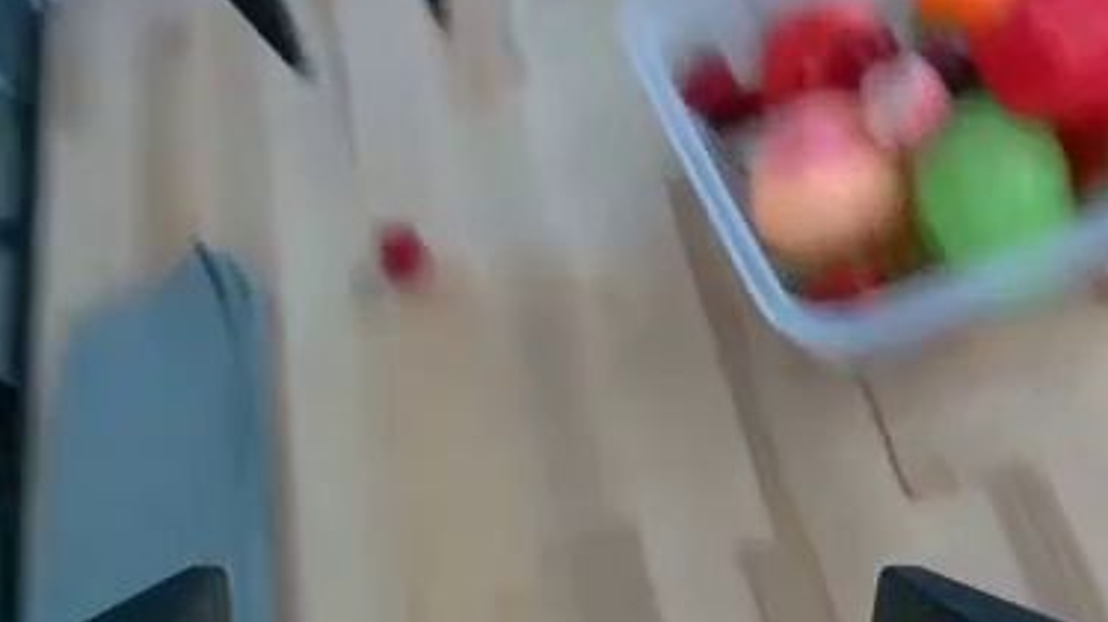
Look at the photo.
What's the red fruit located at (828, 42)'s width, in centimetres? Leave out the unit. 4.4
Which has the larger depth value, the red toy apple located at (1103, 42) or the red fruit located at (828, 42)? red fruit
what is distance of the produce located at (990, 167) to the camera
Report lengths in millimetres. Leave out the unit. 297
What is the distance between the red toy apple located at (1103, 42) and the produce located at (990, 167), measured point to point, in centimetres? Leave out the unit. 4.3
